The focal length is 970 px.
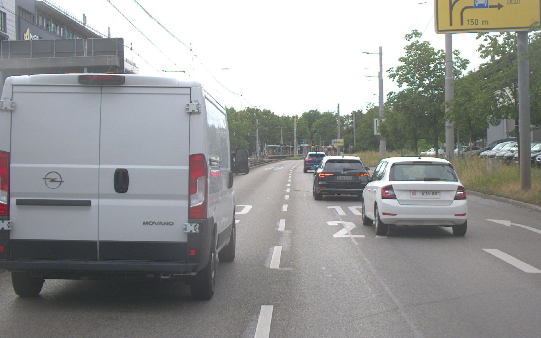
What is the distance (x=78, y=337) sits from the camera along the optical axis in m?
7.85

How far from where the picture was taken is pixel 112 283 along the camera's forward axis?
8246mm

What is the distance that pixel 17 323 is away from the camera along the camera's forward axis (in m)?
8.34

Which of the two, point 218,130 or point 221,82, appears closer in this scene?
point 221,82

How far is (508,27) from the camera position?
2914 cm

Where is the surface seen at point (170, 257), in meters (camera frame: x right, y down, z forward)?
(-0.83, 0.78, 8.19)

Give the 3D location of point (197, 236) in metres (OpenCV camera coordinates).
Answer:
(-0.60, 0.60, 8.17)

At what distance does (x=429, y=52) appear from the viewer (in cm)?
5491

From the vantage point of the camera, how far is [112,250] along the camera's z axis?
827 cm

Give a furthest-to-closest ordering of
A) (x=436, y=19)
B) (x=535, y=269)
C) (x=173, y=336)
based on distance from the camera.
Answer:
(x=436, y=19)
(x=535, y=269)
(x=173, y=336)

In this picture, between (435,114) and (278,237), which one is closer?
(278,237)

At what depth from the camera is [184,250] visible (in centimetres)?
824

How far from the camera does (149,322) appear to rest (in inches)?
330

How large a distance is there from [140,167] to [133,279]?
95 cm

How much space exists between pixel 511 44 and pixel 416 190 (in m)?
18.9

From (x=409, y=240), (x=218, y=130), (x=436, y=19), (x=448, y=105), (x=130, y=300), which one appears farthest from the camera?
(x=448, y=105)

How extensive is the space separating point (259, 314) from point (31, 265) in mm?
2089

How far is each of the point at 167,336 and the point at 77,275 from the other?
94 cm

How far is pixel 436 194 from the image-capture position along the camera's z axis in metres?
16.5

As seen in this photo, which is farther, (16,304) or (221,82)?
(16,304)

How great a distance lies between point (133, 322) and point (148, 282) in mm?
431

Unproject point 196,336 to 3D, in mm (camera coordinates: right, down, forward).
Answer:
(-601, 1411, 8009)

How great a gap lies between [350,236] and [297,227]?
2.29 m
